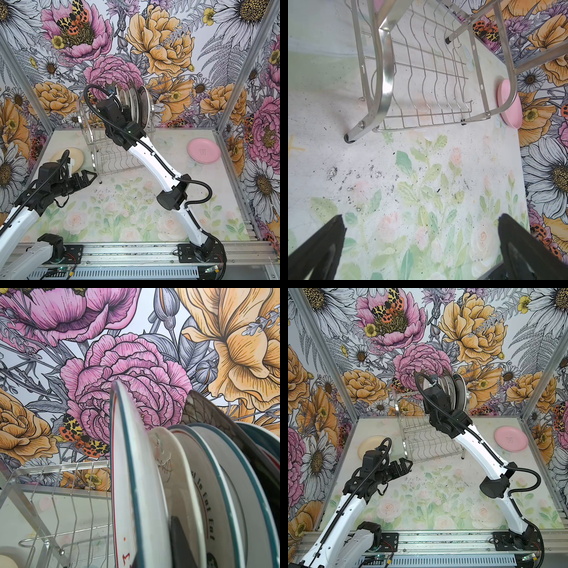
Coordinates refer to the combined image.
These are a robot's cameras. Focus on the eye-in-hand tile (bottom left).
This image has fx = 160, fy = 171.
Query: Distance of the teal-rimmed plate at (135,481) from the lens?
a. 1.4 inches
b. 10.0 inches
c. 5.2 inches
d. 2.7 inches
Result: d. 2.7 inches
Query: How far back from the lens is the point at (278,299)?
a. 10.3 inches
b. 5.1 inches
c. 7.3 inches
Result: a. 10.3 inches
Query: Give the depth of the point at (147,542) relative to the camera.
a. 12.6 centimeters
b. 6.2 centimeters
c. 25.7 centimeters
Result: b. 6.2 centimeters
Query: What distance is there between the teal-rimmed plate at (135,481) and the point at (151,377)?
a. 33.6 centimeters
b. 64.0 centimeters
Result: a. 33.6 centimeters
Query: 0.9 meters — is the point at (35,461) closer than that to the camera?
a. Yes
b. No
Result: a. Yes
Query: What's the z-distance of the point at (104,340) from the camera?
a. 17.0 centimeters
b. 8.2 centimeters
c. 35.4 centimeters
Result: c. 35.4 centimeters
